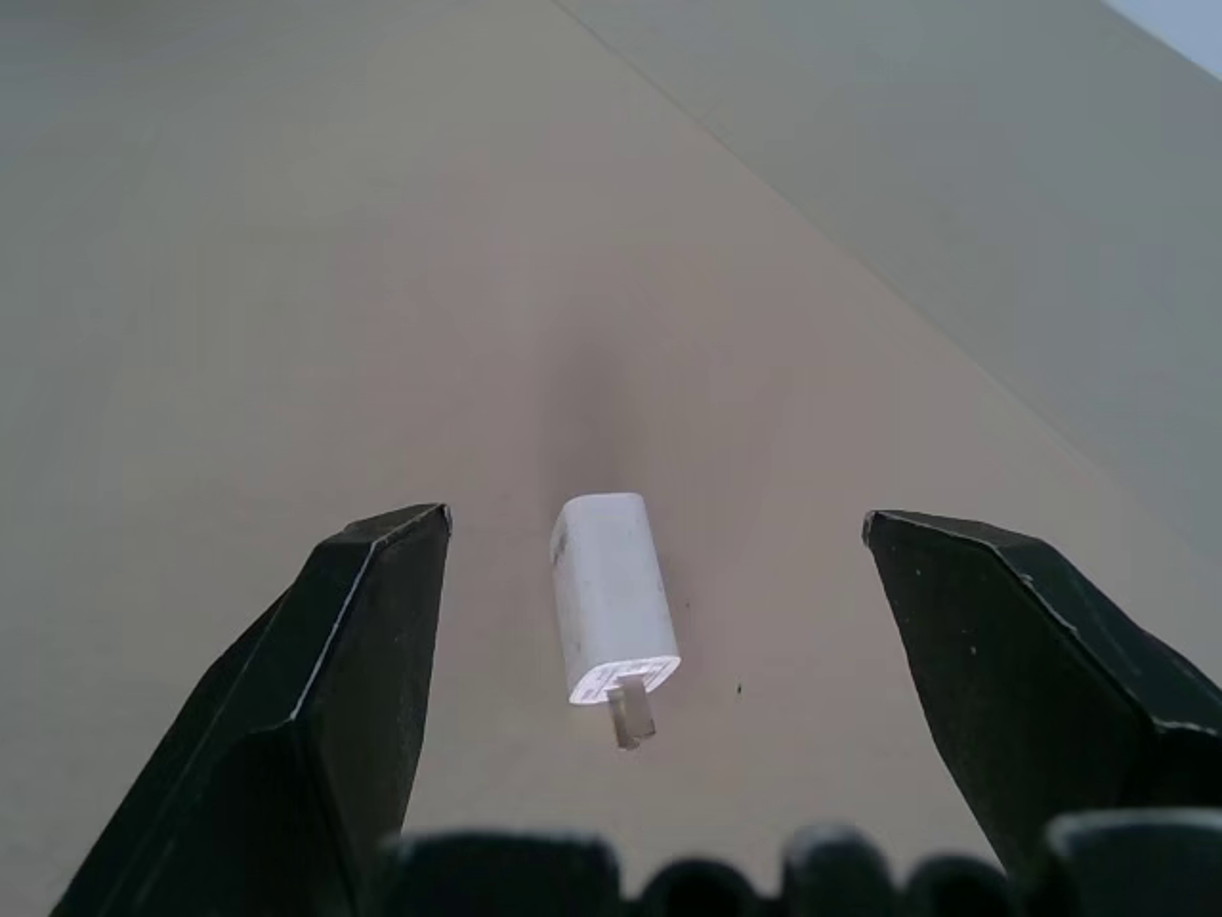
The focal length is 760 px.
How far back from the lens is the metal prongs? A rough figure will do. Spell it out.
Eight inches
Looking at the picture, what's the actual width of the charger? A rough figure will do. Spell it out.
One inch
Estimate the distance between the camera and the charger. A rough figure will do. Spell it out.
Seven inches
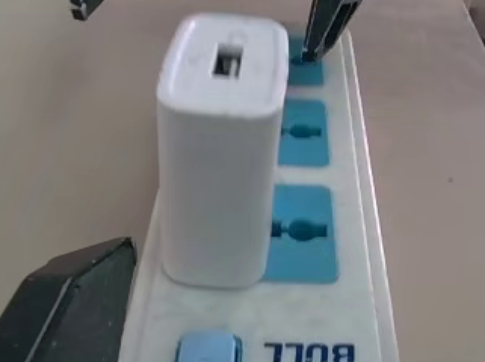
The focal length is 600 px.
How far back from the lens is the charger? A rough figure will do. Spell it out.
Four inches
